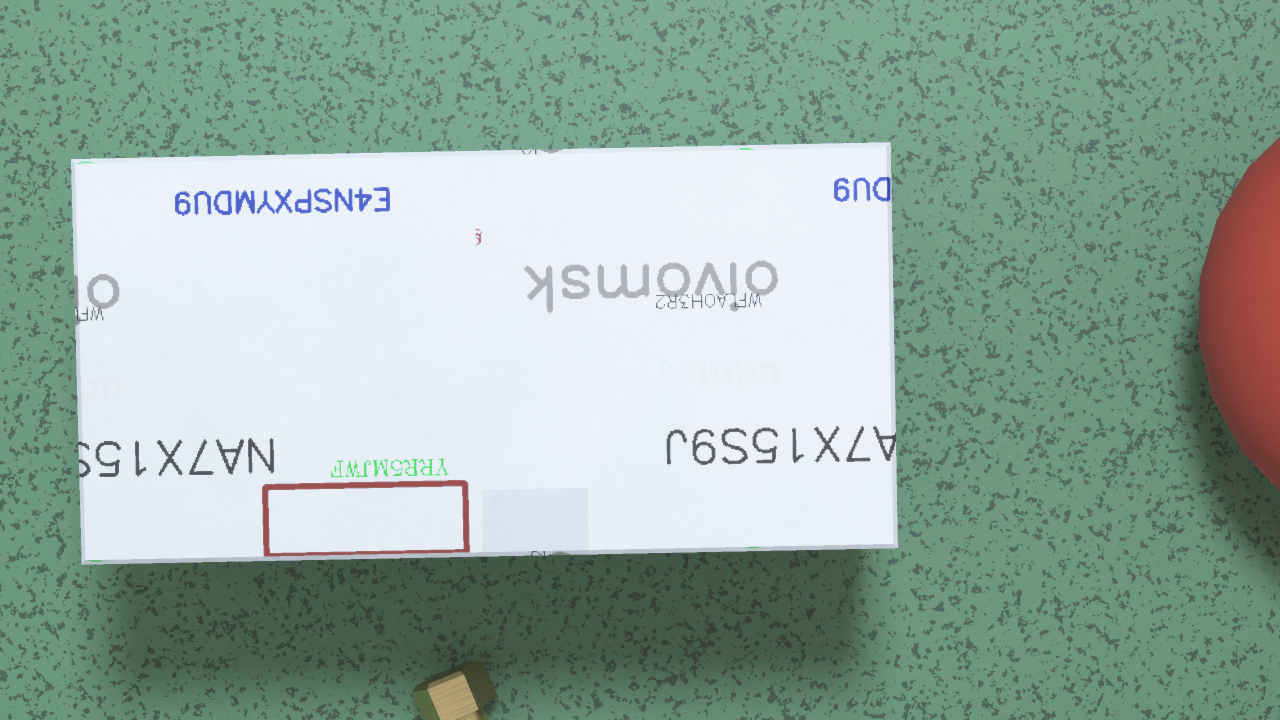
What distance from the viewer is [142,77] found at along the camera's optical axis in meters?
0.60

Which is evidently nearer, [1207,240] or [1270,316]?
[1270,316]

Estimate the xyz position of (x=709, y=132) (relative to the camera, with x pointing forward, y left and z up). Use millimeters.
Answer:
(598, -13, 42)

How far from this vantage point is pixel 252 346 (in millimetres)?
521

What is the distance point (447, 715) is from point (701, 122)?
0.391 feet

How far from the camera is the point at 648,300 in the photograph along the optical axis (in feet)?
1.71

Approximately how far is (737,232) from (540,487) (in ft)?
0.17

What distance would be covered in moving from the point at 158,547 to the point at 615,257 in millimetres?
88

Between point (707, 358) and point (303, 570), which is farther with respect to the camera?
point (303, 570)

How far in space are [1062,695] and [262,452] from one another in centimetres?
16.8

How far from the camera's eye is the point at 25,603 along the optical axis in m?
0.60

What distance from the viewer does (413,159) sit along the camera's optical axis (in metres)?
0.52

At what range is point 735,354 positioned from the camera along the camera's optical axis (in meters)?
0.52

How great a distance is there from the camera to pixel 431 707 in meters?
0.59

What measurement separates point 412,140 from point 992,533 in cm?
13.1

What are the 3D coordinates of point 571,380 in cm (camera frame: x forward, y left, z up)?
(52.1, 1.1, -0.3)

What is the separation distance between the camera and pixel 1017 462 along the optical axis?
60.0 cm

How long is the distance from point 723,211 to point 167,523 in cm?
10.3

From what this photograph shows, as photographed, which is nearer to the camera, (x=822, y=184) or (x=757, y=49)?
(x=822, y=184)

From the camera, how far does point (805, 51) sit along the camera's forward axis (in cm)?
59.8

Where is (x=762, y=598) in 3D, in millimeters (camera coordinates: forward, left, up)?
(601, -23, -45)
